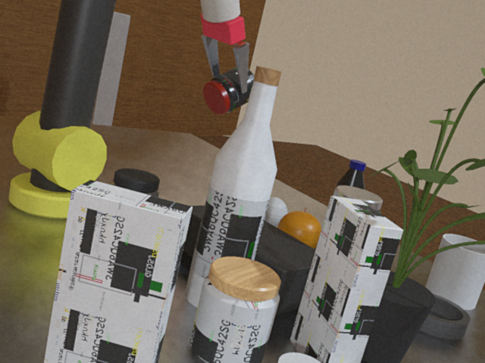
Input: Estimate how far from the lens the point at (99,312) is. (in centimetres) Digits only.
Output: 47.3
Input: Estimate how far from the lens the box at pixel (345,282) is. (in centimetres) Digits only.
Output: 56.0
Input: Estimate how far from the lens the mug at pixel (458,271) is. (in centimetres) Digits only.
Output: 86.2
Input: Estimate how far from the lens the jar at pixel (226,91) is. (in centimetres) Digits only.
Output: 111.9
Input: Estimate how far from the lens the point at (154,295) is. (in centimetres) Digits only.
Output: 46.3
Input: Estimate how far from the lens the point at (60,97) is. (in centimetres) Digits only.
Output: 82.3
